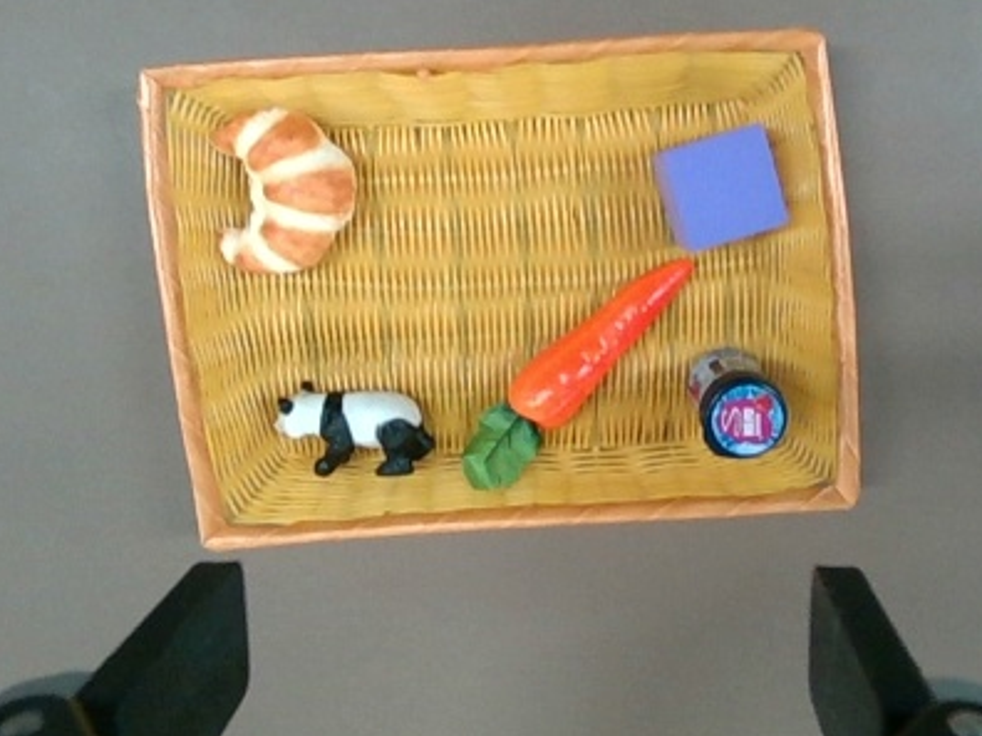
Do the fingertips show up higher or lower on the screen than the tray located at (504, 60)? Lower.
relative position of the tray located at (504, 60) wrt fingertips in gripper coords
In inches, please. 1.5 in left, 5.6 in up and 15.8 in forward.
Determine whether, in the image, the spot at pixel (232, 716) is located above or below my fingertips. Below.
